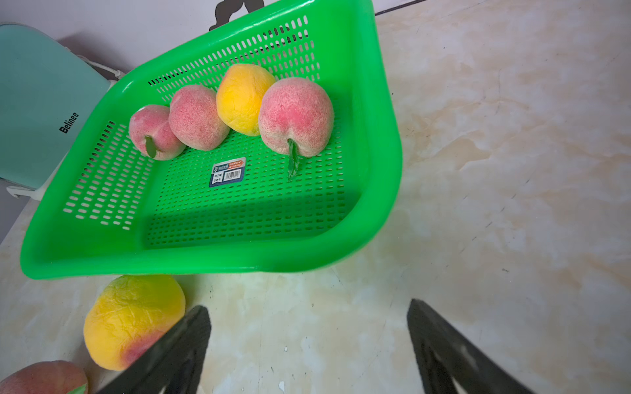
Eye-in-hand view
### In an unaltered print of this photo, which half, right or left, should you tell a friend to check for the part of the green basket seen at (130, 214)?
Left.

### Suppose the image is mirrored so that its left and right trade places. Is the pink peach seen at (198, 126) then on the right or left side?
Right.

